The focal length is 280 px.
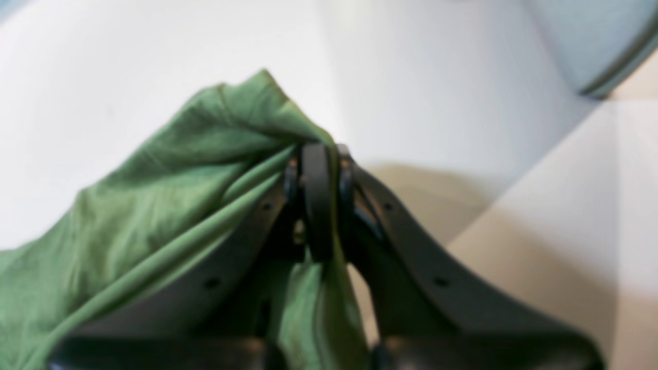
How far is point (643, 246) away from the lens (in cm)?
15.2

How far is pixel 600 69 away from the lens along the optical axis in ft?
0.531

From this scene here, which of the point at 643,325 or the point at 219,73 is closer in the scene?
the point at 643,325

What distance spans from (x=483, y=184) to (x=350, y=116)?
0.318 feet

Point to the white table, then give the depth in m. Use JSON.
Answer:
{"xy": [437, 77], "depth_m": 0.201}

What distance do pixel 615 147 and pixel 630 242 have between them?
5.9 cm

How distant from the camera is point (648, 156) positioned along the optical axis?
167mm

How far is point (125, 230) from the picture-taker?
168mm

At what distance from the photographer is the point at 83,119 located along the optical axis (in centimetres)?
22.1

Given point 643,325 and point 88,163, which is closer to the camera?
point 643,325

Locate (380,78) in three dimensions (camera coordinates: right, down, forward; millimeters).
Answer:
(36, -78, 205)

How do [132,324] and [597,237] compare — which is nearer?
[132,324]

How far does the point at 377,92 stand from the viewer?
202mm

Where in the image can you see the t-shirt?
(154, 205)

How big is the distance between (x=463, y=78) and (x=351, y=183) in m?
0.154

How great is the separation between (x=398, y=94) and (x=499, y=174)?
8.5cm

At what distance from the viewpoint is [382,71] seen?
20.8cm

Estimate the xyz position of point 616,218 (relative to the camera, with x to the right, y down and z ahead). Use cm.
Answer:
(16.3, 1.9, 15.8)

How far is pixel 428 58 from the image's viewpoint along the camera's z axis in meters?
0.207
